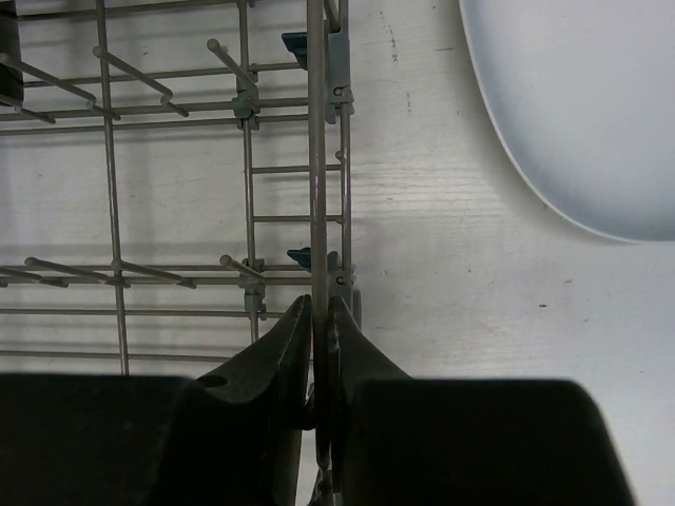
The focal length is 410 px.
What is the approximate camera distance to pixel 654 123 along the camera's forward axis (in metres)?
0.24

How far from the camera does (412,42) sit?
0.850ft

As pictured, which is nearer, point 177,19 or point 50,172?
point 177,19

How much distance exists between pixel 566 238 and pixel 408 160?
0.11 m

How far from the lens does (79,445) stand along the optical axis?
0.03 m

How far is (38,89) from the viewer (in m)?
0.28

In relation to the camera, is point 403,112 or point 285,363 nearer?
point 285,363

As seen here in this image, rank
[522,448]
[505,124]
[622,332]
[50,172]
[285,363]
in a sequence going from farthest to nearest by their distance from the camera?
[50,172], [622,332], [505,124], [285,363], [522,448]

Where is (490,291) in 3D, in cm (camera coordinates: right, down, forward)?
(9.9, 2.1, 26.7)

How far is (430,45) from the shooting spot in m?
0.26

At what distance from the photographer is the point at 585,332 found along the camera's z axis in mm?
262

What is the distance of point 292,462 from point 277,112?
22.2 cm

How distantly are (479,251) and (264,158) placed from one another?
0.15 m

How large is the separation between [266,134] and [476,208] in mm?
144

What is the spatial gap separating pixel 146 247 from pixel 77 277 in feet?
0.18

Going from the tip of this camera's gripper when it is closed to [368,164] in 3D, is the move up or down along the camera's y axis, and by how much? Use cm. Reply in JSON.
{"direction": "up", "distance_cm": 7.8}

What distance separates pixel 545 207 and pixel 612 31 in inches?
4.19

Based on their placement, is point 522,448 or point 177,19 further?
point 177,19

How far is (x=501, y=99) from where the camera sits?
0.24 metres

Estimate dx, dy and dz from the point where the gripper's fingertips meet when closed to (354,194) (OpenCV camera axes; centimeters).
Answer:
(1.7, -5.9, 12.2)

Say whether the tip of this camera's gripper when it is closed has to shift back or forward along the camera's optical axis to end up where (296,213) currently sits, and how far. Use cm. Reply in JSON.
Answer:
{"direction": "forward", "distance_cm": 12.5}

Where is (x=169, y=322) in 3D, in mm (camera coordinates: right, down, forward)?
(-120, 45, 293)

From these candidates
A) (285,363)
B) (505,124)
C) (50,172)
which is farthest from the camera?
(50,172)

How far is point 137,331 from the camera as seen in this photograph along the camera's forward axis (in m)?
0.30

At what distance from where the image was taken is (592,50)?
0.24 metres

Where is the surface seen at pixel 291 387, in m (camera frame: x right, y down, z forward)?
(-0.011, 0.030, 0.096)

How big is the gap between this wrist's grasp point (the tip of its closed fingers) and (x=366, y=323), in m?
0.13
